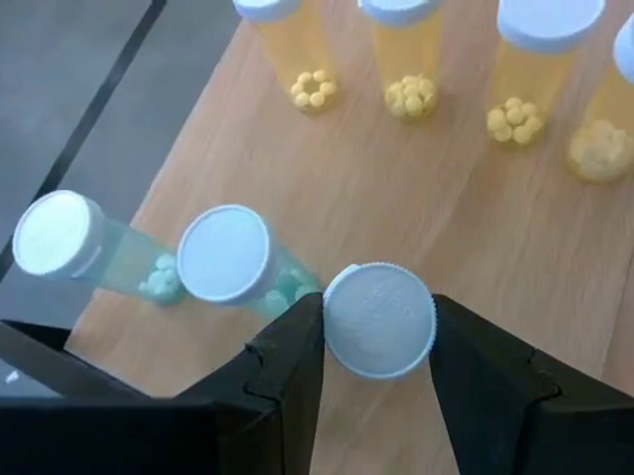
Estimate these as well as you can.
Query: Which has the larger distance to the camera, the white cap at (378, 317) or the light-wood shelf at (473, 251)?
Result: The light-wood shelf lies farther out.
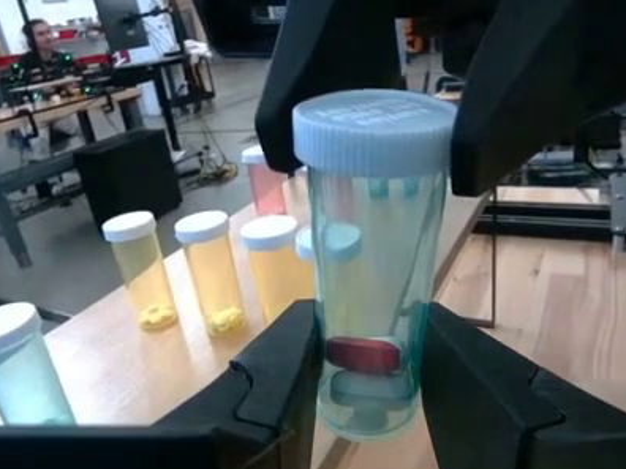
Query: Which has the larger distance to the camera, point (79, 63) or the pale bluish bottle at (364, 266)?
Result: Point (79, 63) lies farther out.
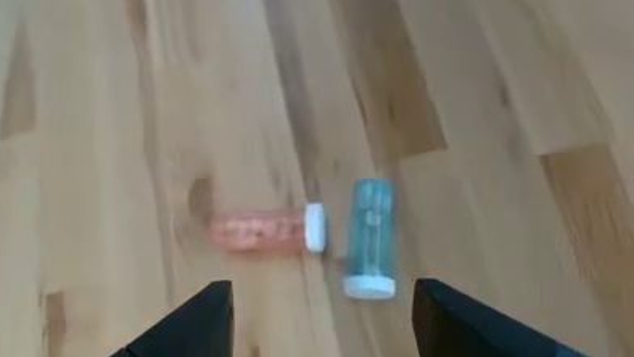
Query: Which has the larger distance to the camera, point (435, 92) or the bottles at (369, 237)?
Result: Point (435, 92) lies farther out.
